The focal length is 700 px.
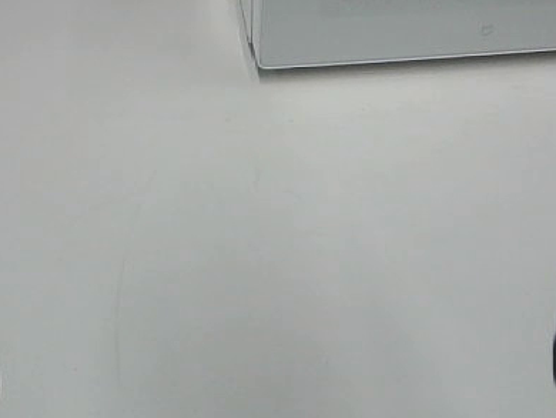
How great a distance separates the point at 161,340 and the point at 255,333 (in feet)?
0.142

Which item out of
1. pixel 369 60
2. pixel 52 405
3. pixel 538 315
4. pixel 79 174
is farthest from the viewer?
pixel 369 60

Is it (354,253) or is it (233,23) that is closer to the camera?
(354,253)

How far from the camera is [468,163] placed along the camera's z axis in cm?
40.0

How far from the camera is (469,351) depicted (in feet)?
1.096

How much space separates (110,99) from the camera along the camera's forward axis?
1.378 feet

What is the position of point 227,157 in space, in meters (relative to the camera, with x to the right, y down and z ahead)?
(-0.029, -0.029, 0.397)

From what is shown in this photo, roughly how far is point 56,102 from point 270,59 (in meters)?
0.131

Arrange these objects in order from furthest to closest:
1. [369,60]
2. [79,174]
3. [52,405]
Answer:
[369,60] > [79,174] > [52,405]

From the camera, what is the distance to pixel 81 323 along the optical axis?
0.335 metres

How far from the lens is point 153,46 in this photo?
44.8 cm

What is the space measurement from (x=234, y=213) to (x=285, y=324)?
0.224 ft

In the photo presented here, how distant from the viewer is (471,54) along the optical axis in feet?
1.437

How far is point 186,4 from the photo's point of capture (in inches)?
18.69

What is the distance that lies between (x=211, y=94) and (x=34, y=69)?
11.3 centimetres

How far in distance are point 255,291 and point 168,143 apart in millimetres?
108

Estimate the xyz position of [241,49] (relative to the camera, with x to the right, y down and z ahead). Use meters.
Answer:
(-0.024, -0.104, 0.451)

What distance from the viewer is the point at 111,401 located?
1.031 ft

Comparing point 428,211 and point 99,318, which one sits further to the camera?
point 428,211

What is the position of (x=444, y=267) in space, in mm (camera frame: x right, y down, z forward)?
(83, 29, 360)

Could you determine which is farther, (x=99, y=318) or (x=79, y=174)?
(x=79, y=174)

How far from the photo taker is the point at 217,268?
354 millimetres

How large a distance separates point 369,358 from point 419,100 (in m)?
0.172
